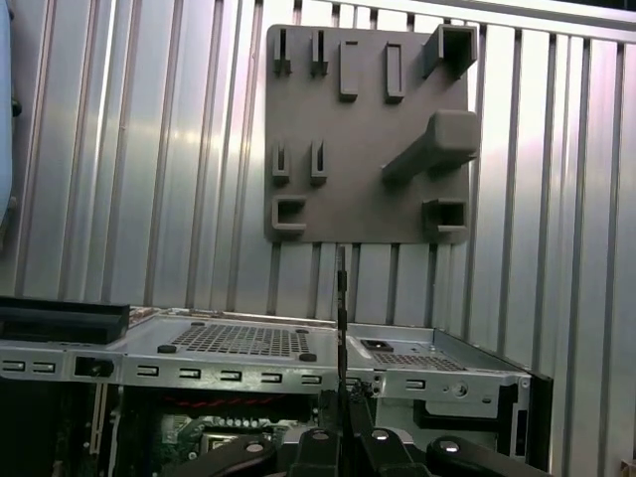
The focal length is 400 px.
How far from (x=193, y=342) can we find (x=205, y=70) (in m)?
0.273

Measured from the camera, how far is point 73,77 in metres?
0.375

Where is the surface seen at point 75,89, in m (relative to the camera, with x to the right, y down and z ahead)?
(-0.232, -0.148, 0.375)

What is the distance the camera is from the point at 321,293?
0.389 metres

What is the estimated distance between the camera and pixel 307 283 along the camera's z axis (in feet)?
1.271

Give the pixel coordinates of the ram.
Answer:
(340,299)

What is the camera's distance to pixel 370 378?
0.221m

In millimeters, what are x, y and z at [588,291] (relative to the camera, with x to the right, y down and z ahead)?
(286, 50, 409)

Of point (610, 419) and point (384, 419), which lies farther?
point (610, 419)

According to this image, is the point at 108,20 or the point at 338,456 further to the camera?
the point at 108,20

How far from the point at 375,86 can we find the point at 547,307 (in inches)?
11.32

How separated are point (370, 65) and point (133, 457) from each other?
0.415 m

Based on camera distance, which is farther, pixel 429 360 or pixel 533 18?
pixel 533 18

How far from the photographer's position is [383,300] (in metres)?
0.393

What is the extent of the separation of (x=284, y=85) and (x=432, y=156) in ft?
0.601

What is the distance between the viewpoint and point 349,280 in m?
0.392

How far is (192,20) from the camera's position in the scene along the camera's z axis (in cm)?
38.8

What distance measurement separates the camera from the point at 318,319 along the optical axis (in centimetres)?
38.6
